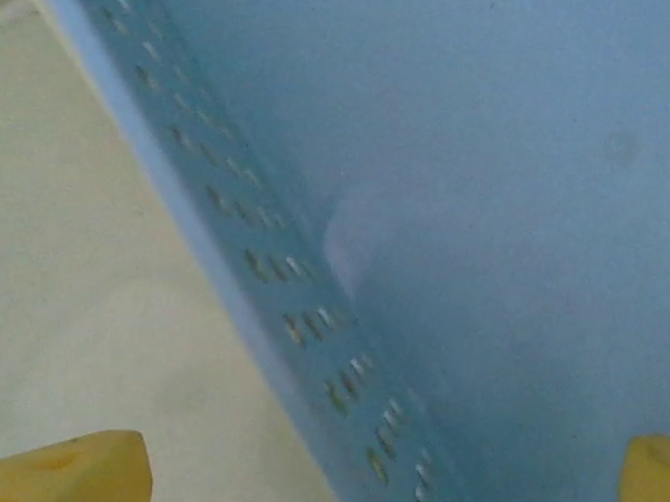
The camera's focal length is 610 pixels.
**How far does the camera sit from the spot at pixel (335, 84), in centimeters?**
It's 19.4 centimeters away.

**How far does the camera sit from the blue basket located at (580, 104), in centimeters?**
It's 18.2 centimeters away.

**How far does the camera sit from the spot at pixel (597, 487), in centimeters?**
It's 17.4 centimeters away.

